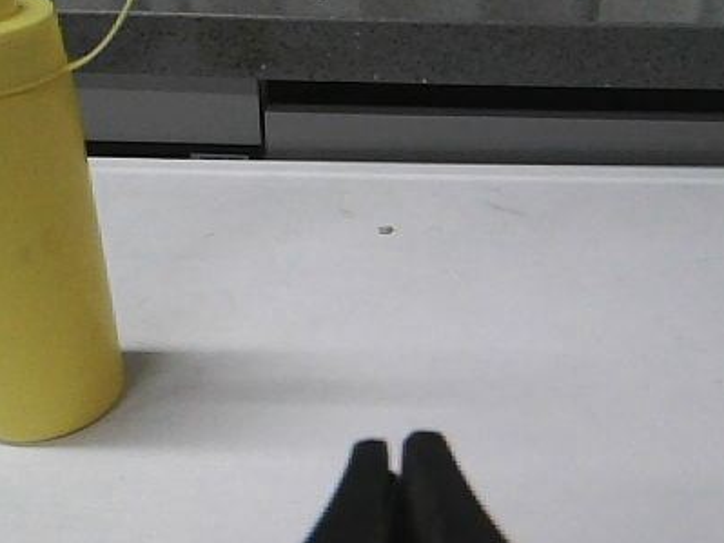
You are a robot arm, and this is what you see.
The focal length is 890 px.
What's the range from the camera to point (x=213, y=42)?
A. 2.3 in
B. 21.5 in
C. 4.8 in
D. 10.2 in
B. 21.5 in
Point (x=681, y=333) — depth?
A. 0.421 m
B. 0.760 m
A. 0.421 m
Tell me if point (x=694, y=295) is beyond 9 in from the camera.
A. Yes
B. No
A. Yes
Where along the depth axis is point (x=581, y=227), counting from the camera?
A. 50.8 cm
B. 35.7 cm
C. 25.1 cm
A. 50.8 cm
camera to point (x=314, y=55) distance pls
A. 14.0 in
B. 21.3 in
B. 21.3 in
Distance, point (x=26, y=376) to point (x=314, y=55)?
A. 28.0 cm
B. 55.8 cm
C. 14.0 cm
A. 28.0 cm
